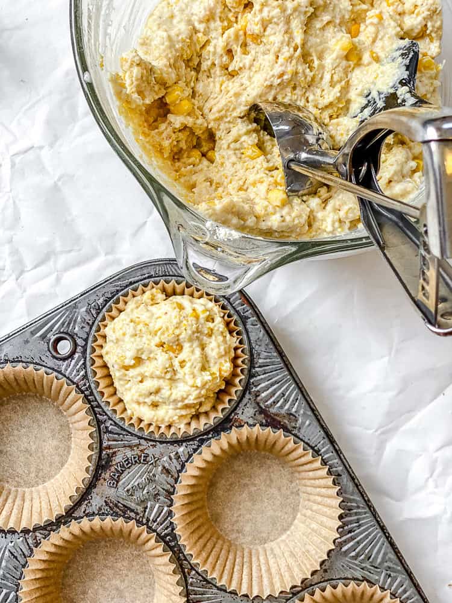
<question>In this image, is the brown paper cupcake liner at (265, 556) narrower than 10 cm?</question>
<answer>Yes.</answer>
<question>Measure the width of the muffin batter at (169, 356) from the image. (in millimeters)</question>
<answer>53 mm.</answer>
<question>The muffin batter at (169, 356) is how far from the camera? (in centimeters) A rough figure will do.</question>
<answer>38 cm.</answer>
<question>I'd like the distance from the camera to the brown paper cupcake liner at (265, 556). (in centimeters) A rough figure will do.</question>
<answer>40 cm.</answer>
